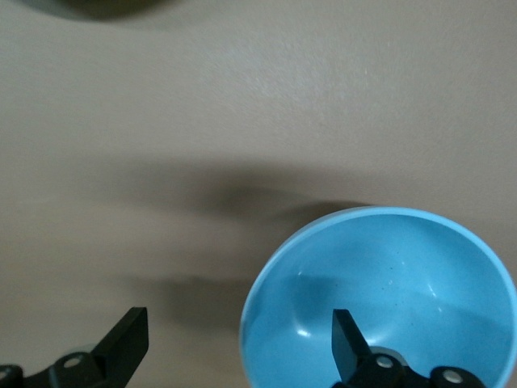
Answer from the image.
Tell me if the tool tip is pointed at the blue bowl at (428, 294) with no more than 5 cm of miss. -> No
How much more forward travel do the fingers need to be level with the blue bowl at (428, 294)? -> 0.020 m
